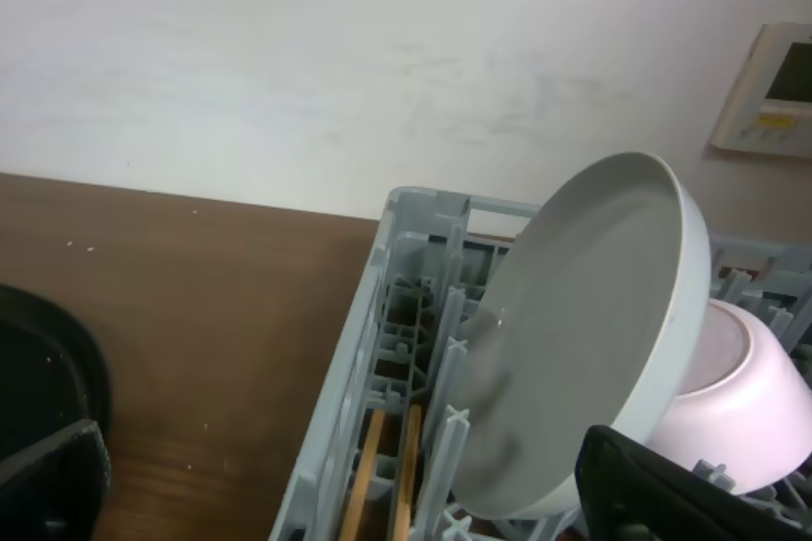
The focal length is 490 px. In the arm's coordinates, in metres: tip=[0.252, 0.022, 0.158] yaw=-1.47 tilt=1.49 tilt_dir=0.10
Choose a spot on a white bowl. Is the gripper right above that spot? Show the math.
White bowl: at (742, 420)
Going straight down, the gripper lands: below the picture
Offset right in the picture: about 0.194 m
Offset up in the picture: about 0.097 m
Picture right, in the arm's axes = (cos(yaw), sin(yaw)) = (cos(-1.47), sin(-1.47)) = (0.101, -0.995)
Picture up, in the arm's axes = (-sin(yaw), cos(yaw)) = (0.995, 0.101)
Move = offset right * picture right + offset up * picture up = 0.194 * (0.101, -0.995) + 0.097 * (0.995, 0.101) = (0.116, -0.183) m
New position = tip + move = (0.252, 0.022) + (0.116, -0.183) = (0.368, -0.161) m
Length of the move = sqrt(0.116^2 + (-0.183)^2) = 0.217 m
Lined up (within 0.02 m)? 0.217 >= 0.02, so no
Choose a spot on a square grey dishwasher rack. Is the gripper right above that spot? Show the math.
Square grey dishwasher rack: at (432, 262)
Going straight down, the gripper lands: below the picture
Offset right in the picture: about 0.100 m
Offset up in the picture: about 0.341 m
Picture right, in the arm's axes = (cos(yaw), sin(yaw)) = (cos(-1.47), sin(-1.47)) = (0.101, -0.995)
Picture up, in the arm's axes = (-sin(yaw), cos(yaw)) = (0.995, 0.101)
Move = offset right * picture right + offset up * picture up = 0.100 * (0.101, -0.995) + 0.341 * (0.995, 0.101) = (0.349, -0.065) m
New position = tip + move = (0.252, 0.022) + (0.349, -0.065) = (0.601, -0.043) m
Length of the move = sqrt(0.349^2 + (-0.065)^2) = 0.355 m
Lined up (within 0.02 m)? 0.355 >= 0.02, so no
